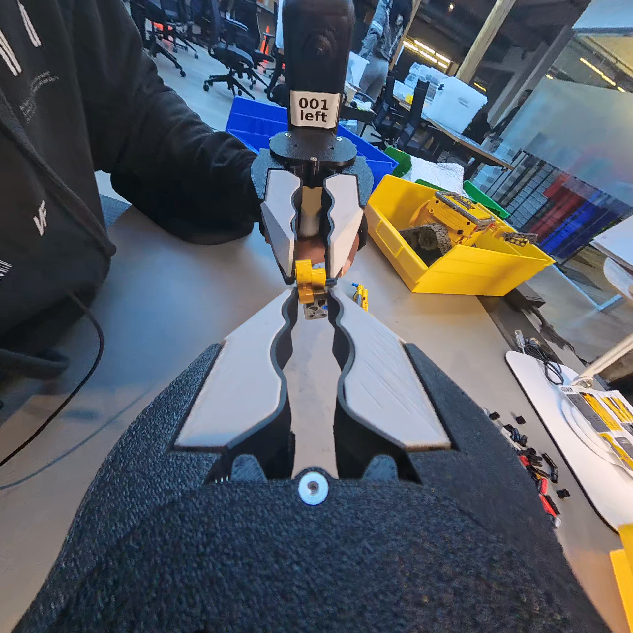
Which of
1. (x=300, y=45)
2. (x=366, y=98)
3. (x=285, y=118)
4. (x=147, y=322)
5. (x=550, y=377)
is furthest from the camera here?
(x=366, y=98)

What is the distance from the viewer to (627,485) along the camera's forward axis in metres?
0.304

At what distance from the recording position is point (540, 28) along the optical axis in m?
4.619

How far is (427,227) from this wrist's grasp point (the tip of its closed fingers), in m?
0.375

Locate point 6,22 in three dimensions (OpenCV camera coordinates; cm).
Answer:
(-17.2, -16.3, 14.8)

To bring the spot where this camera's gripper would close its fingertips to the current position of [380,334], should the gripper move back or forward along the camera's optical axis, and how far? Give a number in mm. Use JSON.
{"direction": "back", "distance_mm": 53}

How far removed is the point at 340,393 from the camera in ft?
0.257

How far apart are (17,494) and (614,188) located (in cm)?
533.4

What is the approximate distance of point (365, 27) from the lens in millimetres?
4696

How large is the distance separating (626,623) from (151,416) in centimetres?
38.0

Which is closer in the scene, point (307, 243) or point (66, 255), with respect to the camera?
point (66, 255)

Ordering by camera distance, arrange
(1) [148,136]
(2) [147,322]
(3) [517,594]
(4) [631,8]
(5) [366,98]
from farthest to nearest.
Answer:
(4) [631,8] → (5) [366,98] → (1) [148,136] → (2) [147,322] → (3) [517,594]

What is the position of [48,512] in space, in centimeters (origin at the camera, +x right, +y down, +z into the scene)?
(-14.2, 10.4, 14.1)

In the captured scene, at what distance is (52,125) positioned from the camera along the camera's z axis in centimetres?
18.4

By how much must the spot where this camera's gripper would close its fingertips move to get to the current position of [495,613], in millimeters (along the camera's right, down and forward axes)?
(26, 57, -115)

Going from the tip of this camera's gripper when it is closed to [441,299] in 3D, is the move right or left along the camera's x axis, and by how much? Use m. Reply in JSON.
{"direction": "right", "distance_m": 0.214}

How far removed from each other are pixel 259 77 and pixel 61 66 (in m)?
4.840

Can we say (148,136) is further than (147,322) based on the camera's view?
Yes

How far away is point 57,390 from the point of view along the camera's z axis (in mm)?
177

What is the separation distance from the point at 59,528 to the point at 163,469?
0.491 feet

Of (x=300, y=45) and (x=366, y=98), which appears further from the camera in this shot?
(x=366, y=98)

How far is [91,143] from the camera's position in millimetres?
264

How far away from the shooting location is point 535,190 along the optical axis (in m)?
4.326

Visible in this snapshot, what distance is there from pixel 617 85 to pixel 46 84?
6214mm

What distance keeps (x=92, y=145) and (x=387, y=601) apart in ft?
1.283

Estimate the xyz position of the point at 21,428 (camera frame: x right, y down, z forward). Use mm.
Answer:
(-176, 67, 159)

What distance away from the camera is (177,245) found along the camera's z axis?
1.028 feet
